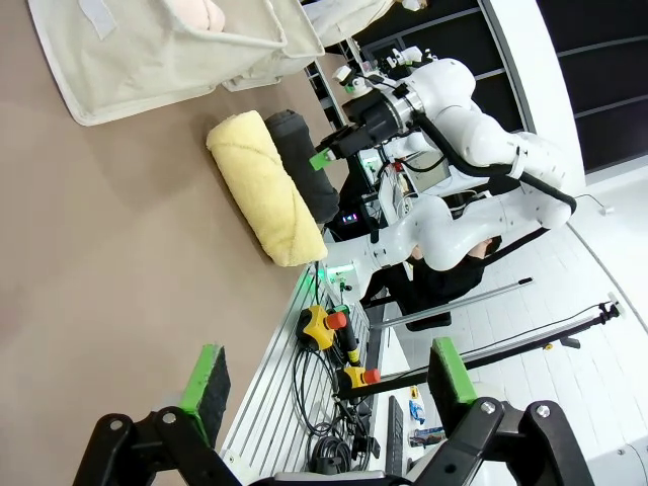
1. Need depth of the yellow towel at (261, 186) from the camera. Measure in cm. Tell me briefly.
45 centimetres.
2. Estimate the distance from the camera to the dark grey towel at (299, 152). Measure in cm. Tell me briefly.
Somewhere near 60 centimetres.
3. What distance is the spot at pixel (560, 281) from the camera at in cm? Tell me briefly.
Looks like 287 centimetres.
